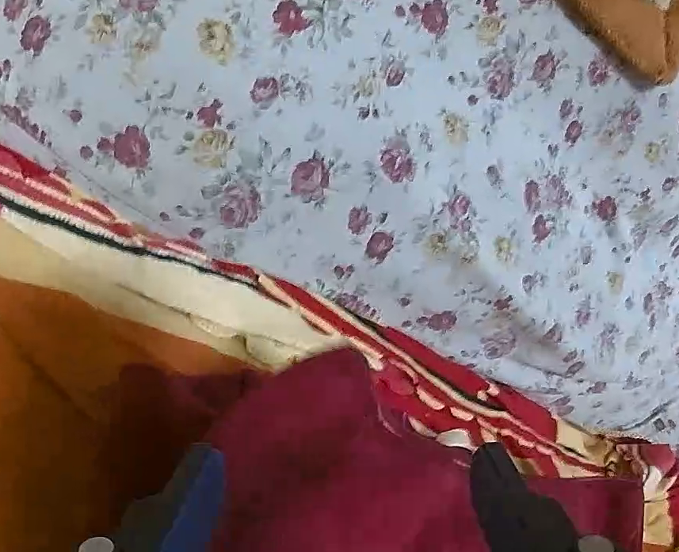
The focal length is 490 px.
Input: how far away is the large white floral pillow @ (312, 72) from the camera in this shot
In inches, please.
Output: About 11.2 in
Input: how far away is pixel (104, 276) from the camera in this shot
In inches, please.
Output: About 9.7 in
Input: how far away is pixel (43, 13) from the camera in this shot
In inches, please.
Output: About 8.4 in
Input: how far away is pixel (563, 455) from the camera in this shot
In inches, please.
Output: About 18.2 in
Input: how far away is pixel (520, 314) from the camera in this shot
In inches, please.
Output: About 15.5 in
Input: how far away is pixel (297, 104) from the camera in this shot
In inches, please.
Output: About 11.2 in
